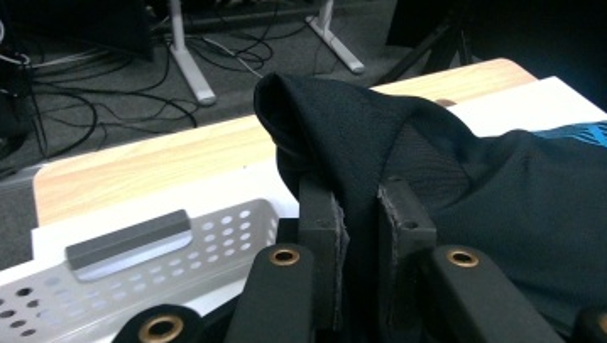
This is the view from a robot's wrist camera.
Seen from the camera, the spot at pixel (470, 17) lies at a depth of 154.2cm.
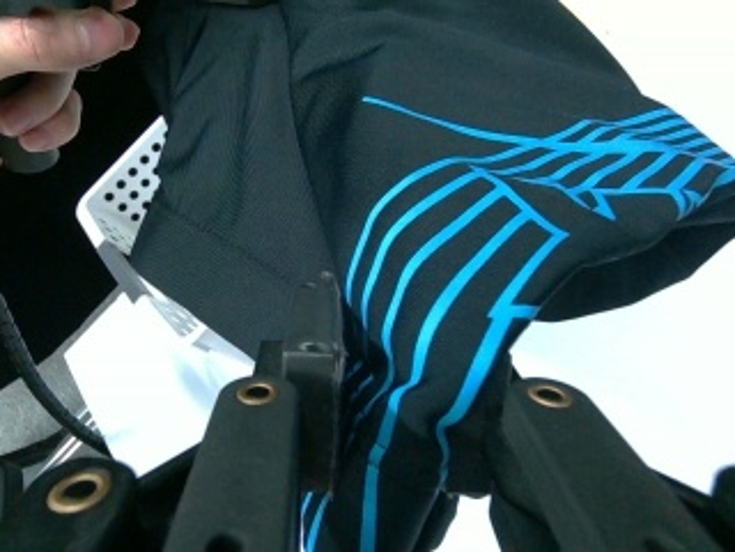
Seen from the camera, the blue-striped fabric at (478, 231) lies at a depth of 9.7cm.
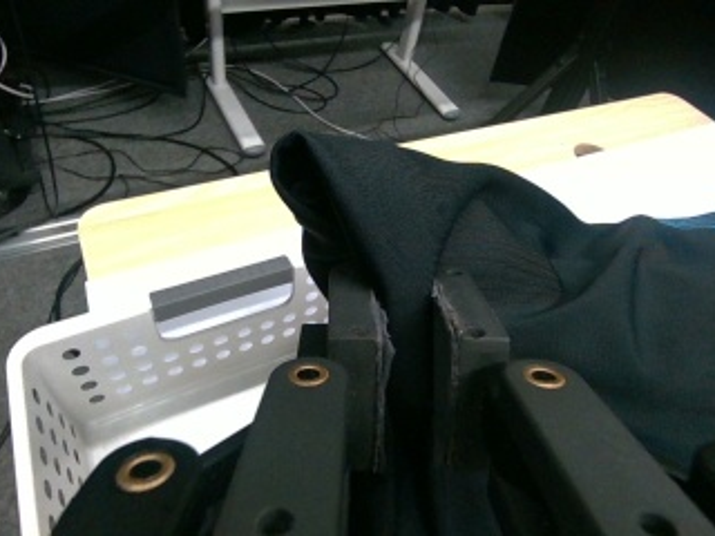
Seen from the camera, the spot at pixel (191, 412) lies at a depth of 29.6cm.
